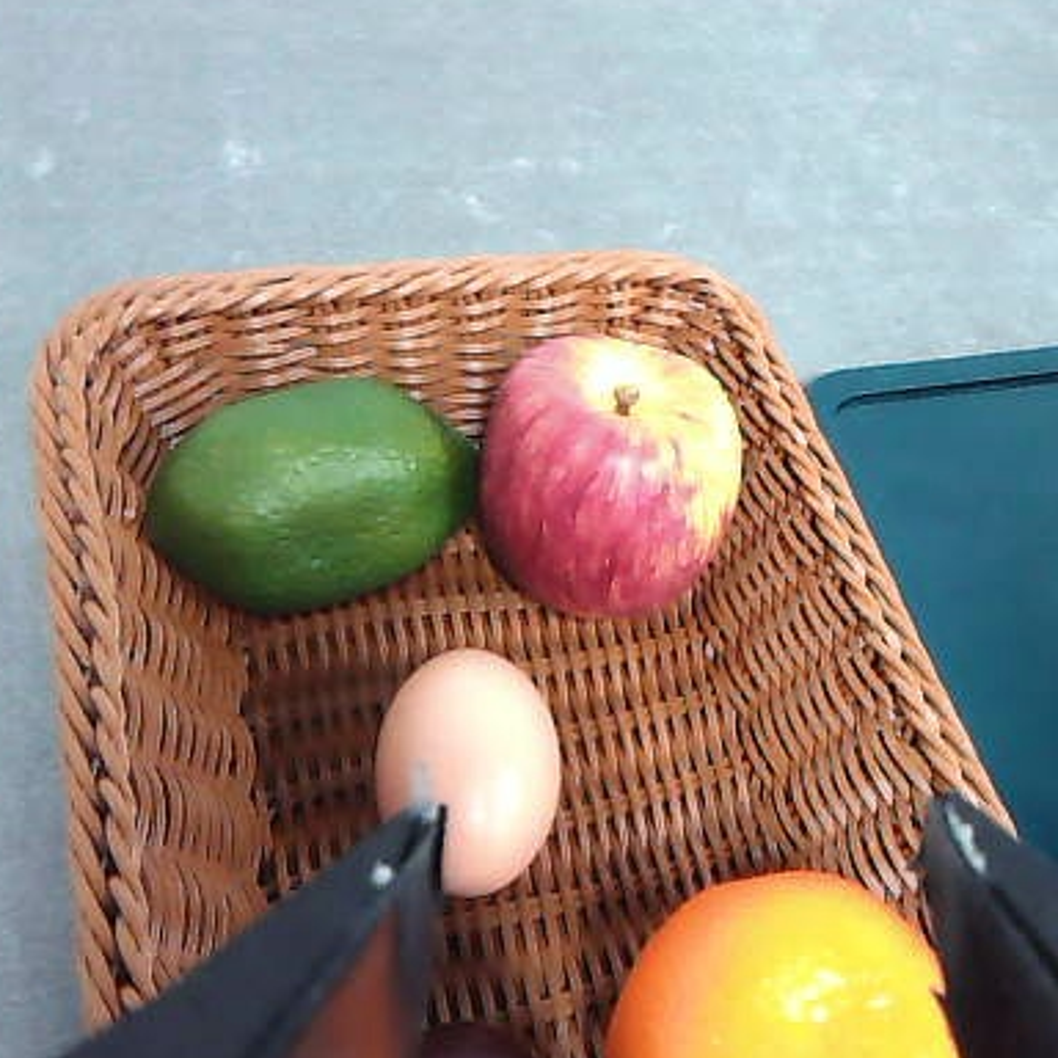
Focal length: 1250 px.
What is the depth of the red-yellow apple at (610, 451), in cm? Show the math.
Real size ≈ 7.5 cm
Endpoints: (610, 337), (610, 613)
Size in pixels = 613 - 337 = 276 px
Distance = focal length * real size / size in pixels = 1250 * 7.5 / 276 = 34.0 cm
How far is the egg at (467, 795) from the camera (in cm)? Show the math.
Real size ≈ 5.7 cm
Endpoints: (467, 651), (467, 894)
Size in pixels = 894 - 651 = 243 px
Distance = focal length * real size / size in pixels = 1250 * 5.7 / 243 = 29.3 cm
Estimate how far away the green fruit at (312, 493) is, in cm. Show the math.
Real size ≈ 8.4 cm
Endpoints: (152, 540), (472, 448)
Size in pixels = sqrt((472 - 152)^2 + (540 - 448)^2) = 333 px
Distance = focal length * real size / size in pixels = 1250 * 8.4 / 333 = 31.5 cm
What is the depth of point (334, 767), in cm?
32.7
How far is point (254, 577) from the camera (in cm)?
31.3
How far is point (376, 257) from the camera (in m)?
0.443
